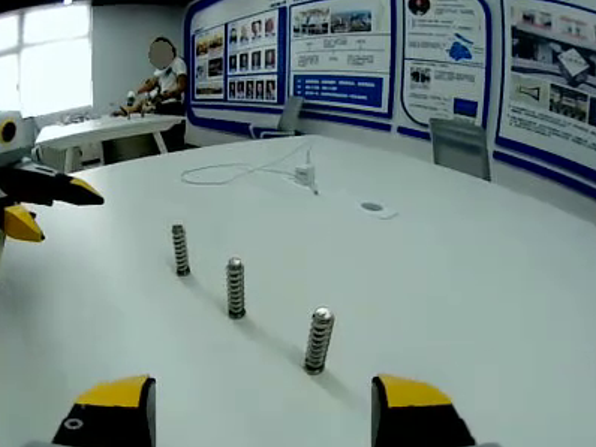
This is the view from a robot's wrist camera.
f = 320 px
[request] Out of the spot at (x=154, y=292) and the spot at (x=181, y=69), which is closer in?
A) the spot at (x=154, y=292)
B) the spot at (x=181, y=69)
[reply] A
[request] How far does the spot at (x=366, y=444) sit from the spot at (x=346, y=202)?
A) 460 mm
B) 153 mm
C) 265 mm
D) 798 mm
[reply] A
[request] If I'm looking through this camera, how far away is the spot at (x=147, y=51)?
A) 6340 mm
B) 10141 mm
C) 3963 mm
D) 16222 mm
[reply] C
